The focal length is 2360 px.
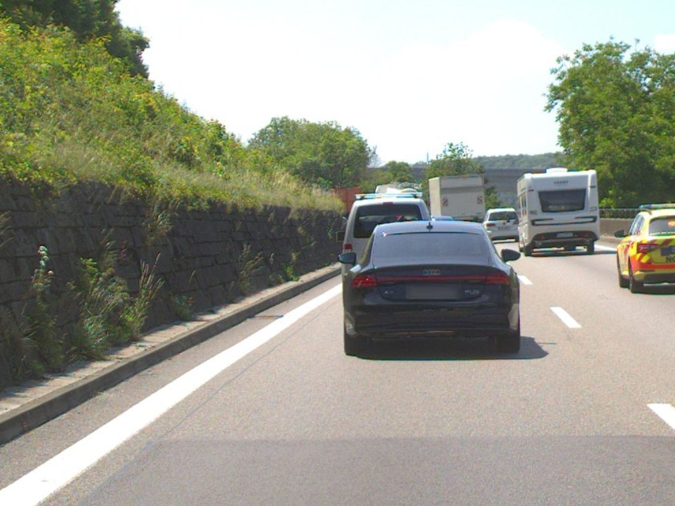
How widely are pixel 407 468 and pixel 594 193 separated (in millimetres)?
59364

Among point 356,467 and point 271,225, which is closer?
point 356,467

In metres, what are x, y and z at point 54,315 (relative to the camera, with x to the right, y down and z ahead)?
(-2.44, 0.54, 20.51)

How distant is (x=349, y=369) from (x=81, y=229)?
3.14m

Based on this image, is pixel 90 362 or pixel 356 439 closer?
pixel 356 439

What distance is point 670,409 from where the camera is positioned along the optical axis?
1835 cm

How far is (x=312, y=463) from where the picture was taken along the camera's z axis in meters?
14.4

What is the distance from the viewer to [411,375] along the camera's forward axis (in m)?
22.0

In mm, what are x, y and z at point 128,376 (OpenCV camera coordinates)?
(-1844, 1081, 20960)

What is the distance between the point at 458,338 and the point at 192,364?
2.72 m

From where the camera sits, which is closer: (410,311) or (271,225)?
(410,311)

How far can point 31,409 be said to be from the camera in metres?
17.0

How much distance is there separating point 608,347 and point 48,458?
12.5m

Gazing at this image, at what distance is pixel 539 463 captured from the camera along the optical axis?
14419mm

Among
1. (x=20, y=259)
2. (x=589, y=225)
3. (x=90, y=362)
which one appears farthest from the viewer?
(x=589, y=225)

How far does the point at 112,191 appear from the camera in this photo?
26.9 m

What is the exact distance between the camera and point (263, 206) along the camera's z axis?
45.5m

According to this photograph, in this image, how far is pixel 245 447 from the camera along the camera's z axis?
51.0 feet

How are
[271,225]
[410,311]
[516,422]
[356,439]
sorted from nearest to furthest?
1. [356,439]
2. [516,422]
3. [410,311]
4. [271,225]

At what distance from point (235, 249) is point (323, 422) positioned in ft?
69.3

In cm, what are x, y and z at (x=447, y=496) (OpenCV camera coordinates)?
(59, 130, 1271)

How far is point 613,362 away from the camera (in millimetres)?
23881

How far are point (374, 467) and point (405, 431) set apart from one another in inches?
90.6
